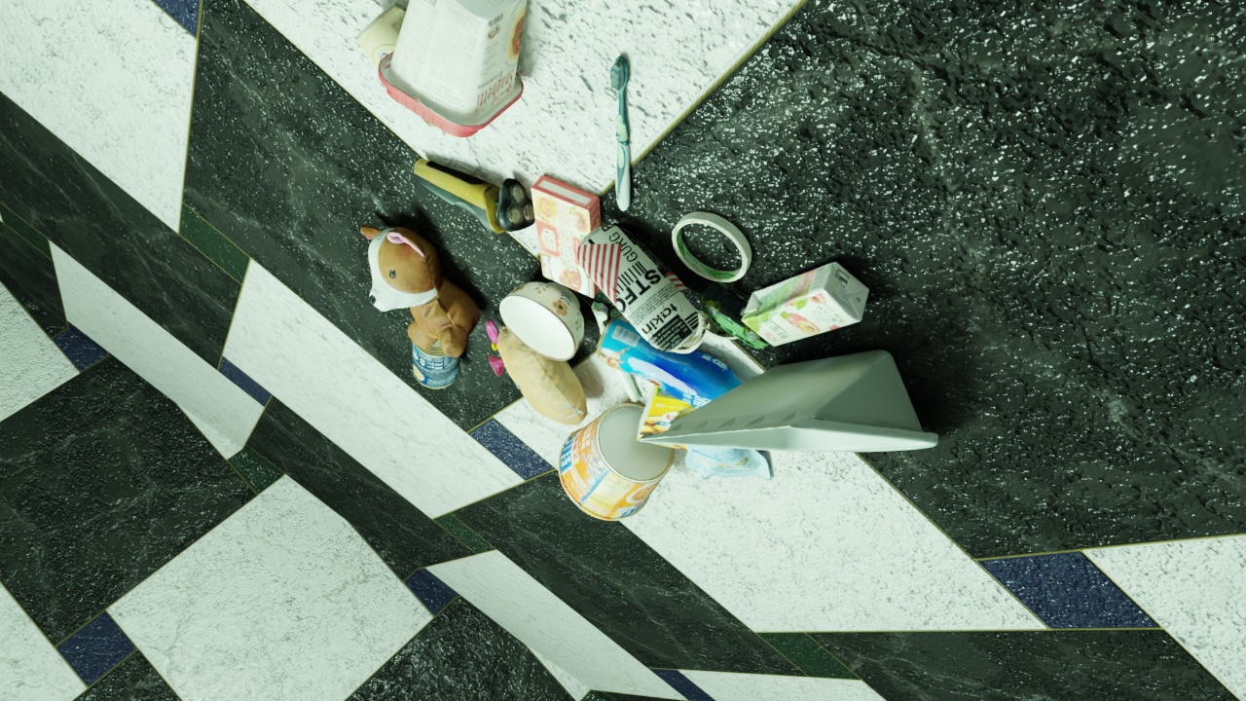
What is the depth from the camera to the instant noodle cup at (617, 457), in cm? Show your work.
Edge pixels: (582, 511), (671, 448)
Physical size across the line of sight ≈ 15.4 cm
Apparent size = √((671 - 582)² + (511 - 448)²) = 109 px
Focal length ≈ 890 px
Depth = focal length · physical size / apparent size = 890 · 15.4 / 109 = 125.7 cm
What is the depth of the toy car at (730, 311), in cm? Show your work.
Edge pixels: (708, 286), (766, 348)
Physical size across the line of sight ≈ 9.2 cm
Apparent size = √((766 - 708)² + (348 - 286)²) = 85 px
Depth = focal length · physical size / apparent size = 890 · 9.2 / 85 = 96.3 cm
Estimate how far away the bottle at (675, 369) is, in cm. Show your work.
Edge pixels: (602, 332), (728, 391)
Physical size across the line of sight ≈ 16.8 cm
Apparent size = √((728 - 602)² + (391 - 332)²) = 139 px
Depth = focal length · physical size / apparent size = 890 · 16.8 / 139 = 107.6 cm
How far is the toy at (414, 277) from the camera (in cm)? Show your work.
Edge pixels: (363, 225), (461, 356)
Physical size across the line of sight ≈ 22.6 cm
Apparent size = √((461 - 363)² + (356 - 225)²) = 164 px
Depth = focal length · physical size / apparent size = 890 · 22.6 / 164 = 122.6 cm
